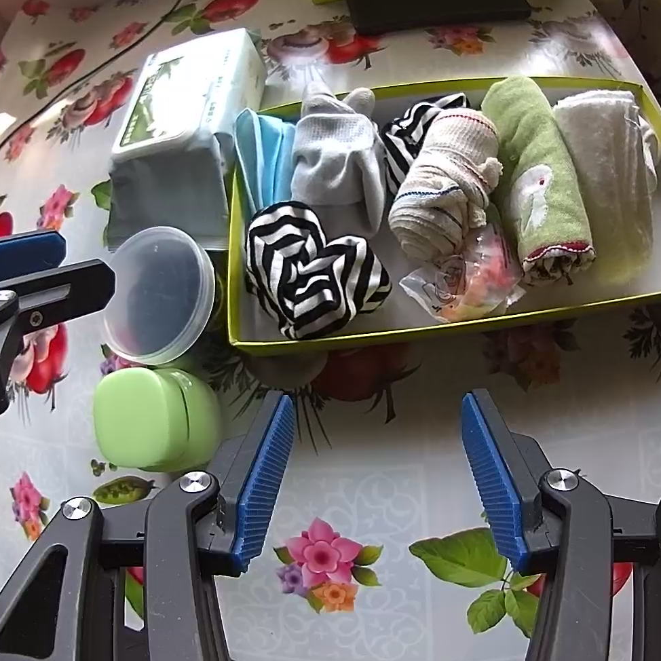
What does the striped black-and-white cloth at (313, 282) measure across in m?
Around 0.063 metres
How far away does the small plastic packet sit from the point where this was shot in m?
Around 0.197 metres
